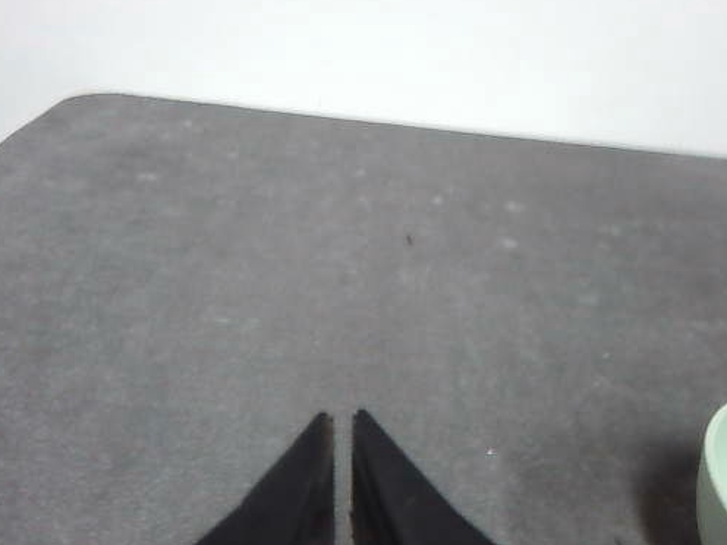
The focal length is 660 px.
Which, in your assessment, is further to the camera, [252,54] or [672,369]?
[252,54]

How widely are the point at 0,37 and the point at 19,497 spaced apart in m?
0.577

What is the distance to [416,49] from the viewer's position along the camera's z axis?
0.687 meters

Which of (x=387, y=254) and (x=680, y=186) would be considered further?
(x=680, y=186)

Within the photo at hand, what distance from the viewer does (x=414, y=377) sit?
350 millimetres

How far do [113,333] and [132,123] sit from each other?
34.3 cm

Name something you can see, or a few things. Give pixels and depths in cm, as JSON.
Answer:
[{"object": "table", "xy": [85, 101], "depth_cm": 67.3}]

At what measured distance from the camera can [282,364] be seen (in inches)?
13.61

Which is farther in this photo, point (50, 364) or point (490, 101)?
point (490, 101)

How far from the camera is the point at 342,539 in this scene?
0.259 metres

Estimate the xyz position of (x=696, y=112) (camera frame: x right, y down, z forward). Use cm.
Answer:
(35.7, -17.2, 72.9)

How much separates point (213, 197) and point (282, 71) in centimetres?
24.1

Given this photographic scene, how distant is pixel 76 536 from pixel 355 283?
8.93 inches

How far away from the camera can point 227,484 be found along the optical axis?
0.900 ft

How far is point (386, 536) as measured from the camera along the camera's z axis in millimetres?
82

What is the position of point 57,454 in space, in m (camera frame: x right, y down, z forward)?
(-0.128, 0.077, 0.277)

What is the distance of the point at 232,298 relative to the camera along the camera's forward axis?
0.394 meters

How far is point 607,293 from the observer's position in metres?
0.454
